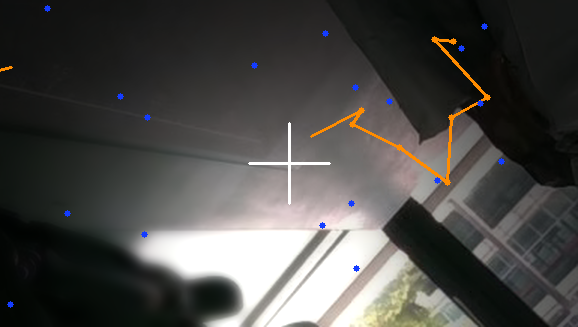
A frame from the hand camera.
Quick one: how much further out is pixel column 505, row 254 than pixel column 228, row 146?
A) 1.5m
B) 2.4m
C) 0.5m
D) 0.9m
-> B
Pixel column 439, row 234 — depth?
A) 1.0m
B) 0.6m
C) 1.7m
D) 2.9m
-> D
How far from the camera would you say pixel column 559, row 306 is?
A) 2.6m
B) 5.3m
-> A
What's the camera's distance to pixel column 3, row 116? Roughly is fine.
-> 0.2m
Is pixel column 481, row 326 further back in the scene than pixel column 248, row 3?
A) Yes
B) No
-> A
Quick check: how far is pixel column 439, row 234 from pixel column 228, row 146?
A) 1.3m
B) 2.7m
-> B
